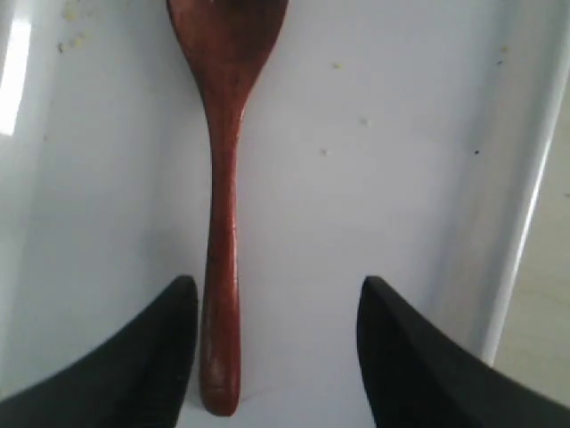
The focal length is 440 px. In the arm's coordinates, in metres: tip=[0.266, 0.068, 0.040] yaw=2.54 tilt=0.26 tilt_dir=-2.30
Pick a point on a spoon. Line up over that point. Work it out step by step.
Spoon: pixel (223, 224)
Going straight down, the gripper lands at: (275, 264)
Gap right in the picture ≈ -0.018 m
Gap up in the picture ≈ 0.018 m
Picture right, in the arm's axes = (cos(yaw), sin(yaw)) = (cos(2.54), sin(2.54)) = (-0.824, 0.566)
Picture up, in the arm's axes = (-sin(yaw), cos(yaw)) = (-0.566, -0.824)
Move = gap right × picture right + gap up × picture up = -0.018 × (-0.824, 0.566) + 0.018 × (-0.566, -0.824) = (0.005, -0.025) m
Target = tip + move = (0.266, 0.068) + (0.005, -0.025) = (0.271, 0.043) m
Length of the move = √(0.005² + (-0.025)²) = 0.025 m
Lined up to begin with (within 0.02 m)? 0.025 ≥ 0.02, so no
